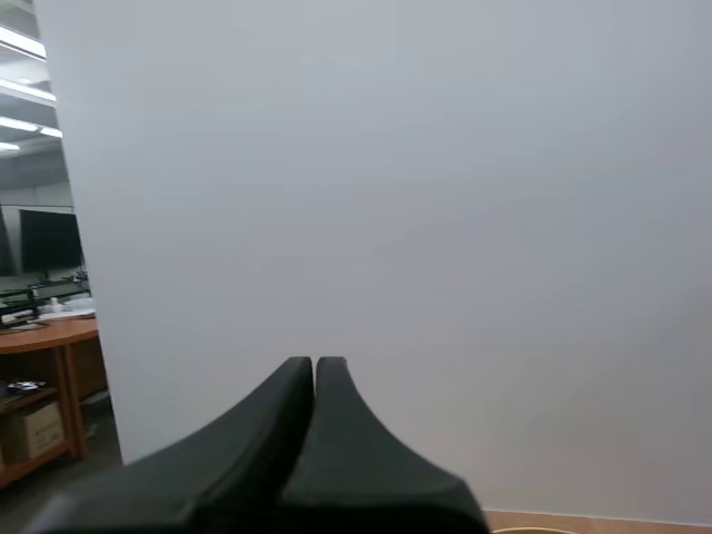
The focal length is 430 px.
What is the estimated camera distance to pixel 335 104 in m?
0.393

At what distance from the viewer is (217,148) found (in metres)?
0.429

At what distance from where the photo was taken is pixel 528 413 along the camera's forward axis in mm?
405

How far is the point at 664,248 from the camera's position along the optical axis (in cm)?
35.1

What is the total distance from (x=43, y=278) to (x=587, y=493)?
8.856 ft

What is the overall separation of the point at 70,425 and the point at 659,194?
2279 mm

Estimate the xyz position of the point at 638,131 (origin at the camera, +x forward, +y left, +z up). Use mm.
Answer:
(341, -218, 107)

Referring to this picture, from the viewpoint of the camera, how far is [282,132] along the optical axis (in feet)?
1.346

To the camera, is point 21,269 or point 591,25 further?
point 21,269

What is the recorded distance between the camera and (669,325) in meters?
0.361

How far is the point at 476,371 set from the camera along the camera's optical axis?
0.409 metres

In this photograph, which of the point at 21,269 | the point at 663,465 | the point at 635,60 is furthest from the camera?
the point at 21,269

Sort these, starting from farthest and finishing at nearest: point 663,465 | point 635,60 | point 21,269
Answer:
point 21,269 > point 663,465 > point 635,60

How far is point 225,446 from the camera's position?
6.8 cm

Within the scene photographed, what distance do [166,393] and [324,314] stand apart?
9.00 inches

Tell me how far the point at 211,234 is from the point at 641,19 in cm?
42.0

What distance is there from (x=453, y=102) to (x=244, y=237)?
0.238 meters

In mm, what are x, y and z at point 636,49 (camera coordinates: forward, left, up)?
(332, -211, 168)

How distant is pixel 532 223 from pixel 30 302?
2.643 m

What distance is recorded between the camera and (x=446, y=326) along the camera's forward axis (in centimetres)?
40.8

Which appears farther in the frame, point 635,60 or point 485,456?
point 485,456

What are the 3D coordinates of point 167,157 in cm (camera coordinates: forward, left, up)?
(44.5, 20.3, 11.2)

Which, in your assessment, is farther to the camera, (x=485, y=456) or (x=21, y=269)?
(x=21, y=269)
